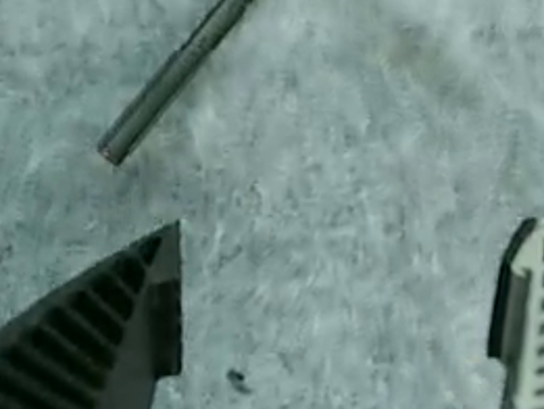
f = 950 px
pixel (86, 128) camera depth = 19.0cm.
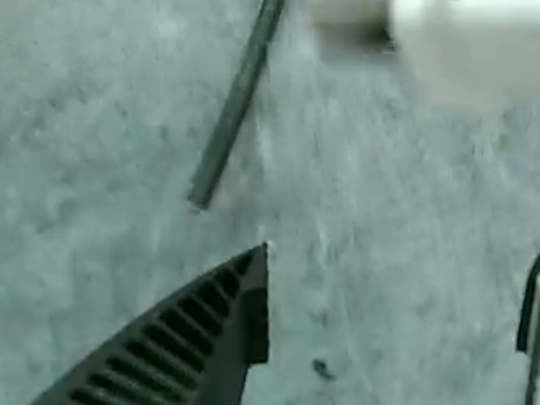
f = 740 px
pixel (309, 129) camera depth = 17.2cm.
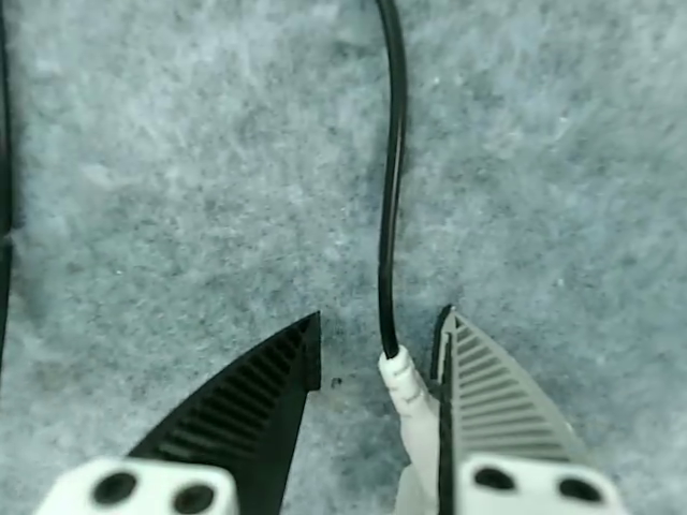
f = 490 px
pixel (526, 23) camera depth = 10.4cm.
